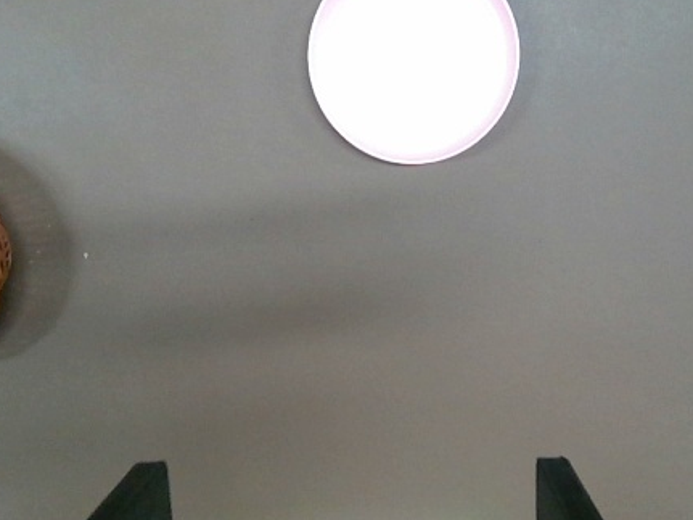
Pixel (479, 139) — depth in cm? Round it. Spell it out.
Fifty-eight centimetres

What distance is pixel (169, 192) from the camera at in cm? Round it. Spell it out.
Sixty-five centimetres

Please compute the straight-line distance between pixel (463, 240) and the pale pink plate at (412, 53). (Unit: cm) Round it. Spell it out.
Nineteen centimetres

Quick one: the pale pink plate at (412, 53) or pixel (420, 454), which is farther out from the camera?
Pixel (420, 454)

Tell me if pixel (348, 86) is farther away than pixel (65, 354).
Nope

